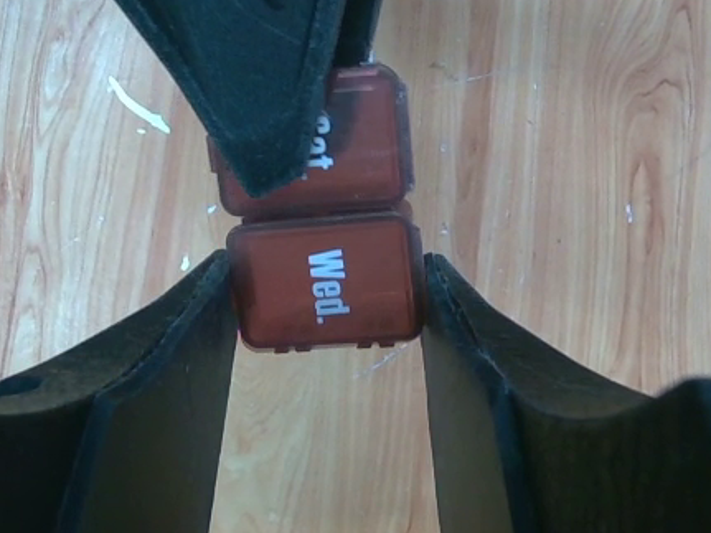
real length of the reddish-brown pill box @ (324, 281): 39 mm.
gripper opening for the reddish-brown pill box @ (324, 281): 26 mm.
the reddish-brown pill box @ (324, 281) distance from viewpoint: 129 mm.
